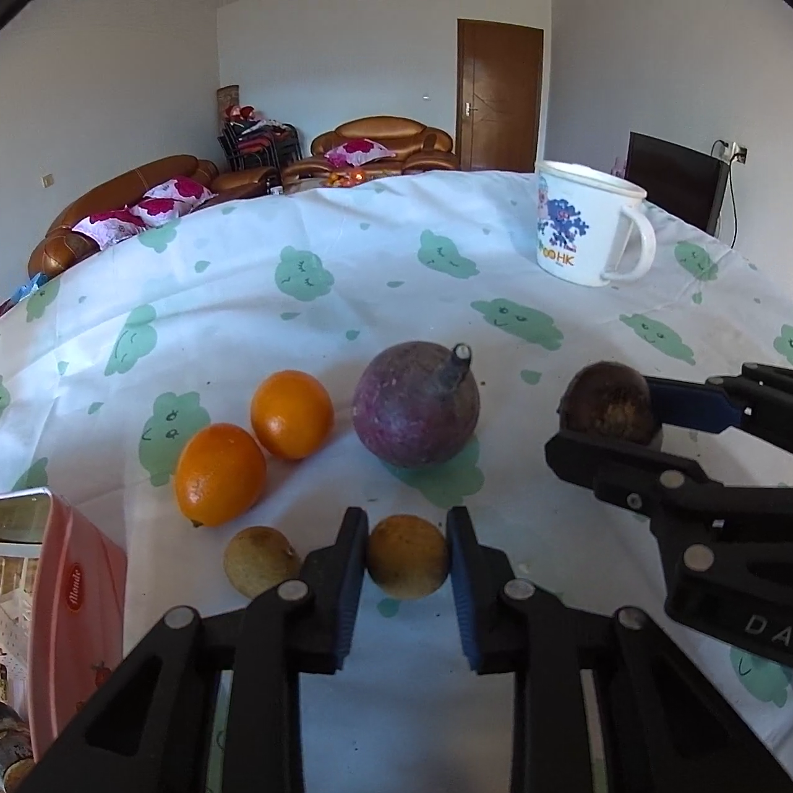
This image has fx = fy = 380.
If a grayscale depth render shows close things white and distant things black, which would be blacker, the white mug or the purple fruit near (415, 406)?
The white mug

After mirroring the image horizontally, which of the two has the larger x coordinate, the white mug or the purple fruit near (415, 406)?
The purple fruit

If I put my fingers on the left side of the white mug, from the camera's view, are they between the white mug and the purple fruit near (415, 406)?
Yes

